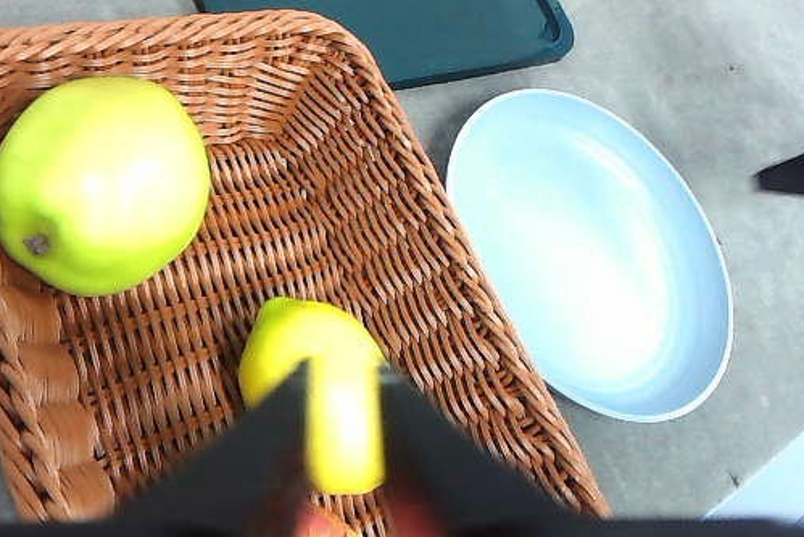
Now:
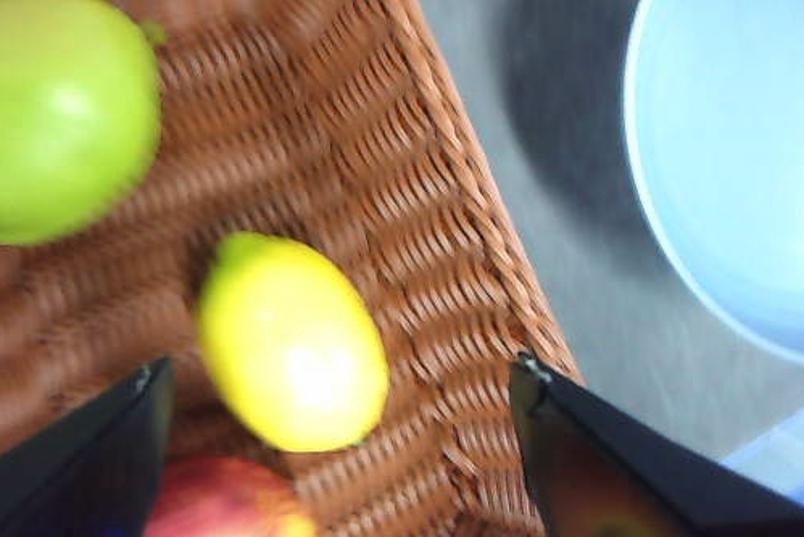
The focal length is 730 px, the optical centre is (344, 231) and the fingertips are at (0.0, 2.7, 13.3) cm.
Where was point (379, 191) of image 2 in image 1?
[377, 275]
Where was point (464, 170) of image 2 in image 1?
[456, 247]
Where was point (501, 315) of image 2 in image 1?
[496, 372]
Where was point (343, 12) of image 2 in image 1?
[343, 129]
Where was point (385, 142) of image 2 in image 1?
[382, 233]
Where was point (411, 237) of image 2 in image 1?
[408, 314]
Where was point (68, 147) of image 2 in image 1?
[151, 204]
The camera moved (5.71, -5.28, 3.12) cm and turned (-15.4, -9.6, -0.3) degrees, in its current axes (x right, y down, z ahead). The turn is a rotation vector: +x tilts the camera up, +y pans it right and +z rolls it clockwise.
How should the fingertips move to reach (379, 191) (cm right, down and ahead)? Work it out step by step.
In image 1: (377, 275)
Lens distortion: small
Without the rotation = (377, 275) rotated by (15.4, 9.6, 0.3) degrees = (505, 75)
Shift in x = 505 - 379 = 126 px
Pixels from centre = 505 - 344 = 161 px
Depth = (focal length × move right - pixels from centre × move ahead) / shift = (730 × 5.71 - 161 × 3.12) / 126 = (4168.3 - 502.32) / 126 = 3665.98 / 126 = 29.1 cm
Right of the camera = (x - centre x) × depth / focal length = (379 - 344) × 29.1 / 730 = 1.4 cm
Down from the camera = (y - centre y) × depth / focal length = (191 - 231) × 29.1 / 730 = -1.6 cm
From the fingertips = (right, down, depth) - fingertips = (1.4, -1.6, 29.1) - (0.0, 2.7, 13.3) = (1.4, -4.3, 15.8) cm
Is that point where the fingertips would close? no
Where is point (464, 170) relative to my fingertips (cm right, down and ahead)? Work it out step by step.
In image 1: (456, 247)
Lens distortion: small
Without the rotation = (456, 247) rotated by (15.4, 9.6, 0.3) degrees = (593, 44)
Shift in x = 593 - 464 = 129 px
Pixels from centre = 593 - 344 = 249 px
Depth = (focal length × move right - pixels from centre × move ahead) / shift = (730 × 5.71 - 249 × 3.12) / 129 = (4168.3 - 776.88) / 129 = 3391.42 / 129 = 26.3 cm
Right of the camera = (x - centre x) × depth / focal length = (464 - 344) × 26.3 / 730 = 4.3 cm
Down from the camera = (y - centre y) × depth / focal length = (170 - 231) × 26.3 / 730 = -2.2 cm
From the fingertips = (right, down, depth) - fingertips = (4.3, -2.2, 26.3) - (0.0, 2.7, 13.3) = (4.3, -4.9, 13.0) cm
Is that point where the fingertips would close? no
